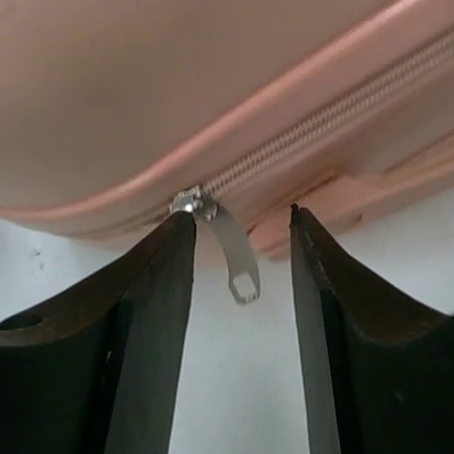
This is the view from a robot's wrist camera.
[request] Give the along-axis distance from the fingertip plane to the luggage. Give it in centimeters. Roughly is fine. Digits only.
[reply] 2
[request] How far do the fingertips need to slide left or right to match up with the luggage (centimeters)? Roughly is fine. Digits only. Count right as positive.
[reply] -3
